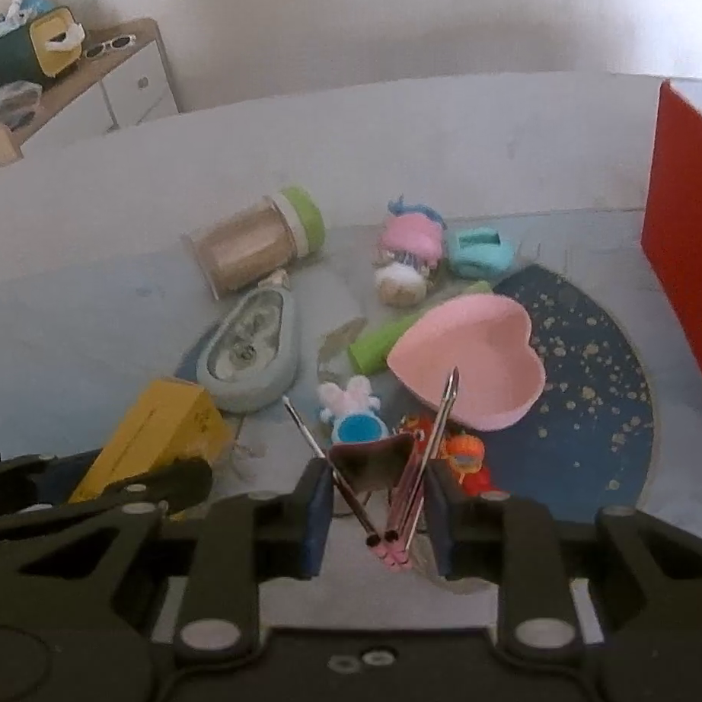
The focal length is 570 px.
Prompt: Left or right: which way does the small figurine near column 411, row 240 travel to reach the jar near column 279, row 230 in this shot?
Response: left

Prompt: Is the jar more than 20mm in width? Answer yes or no.
Response: Yes

Prompt: Compared with 50mm, is the small figurine wider? Answer yes or no.
Response: No

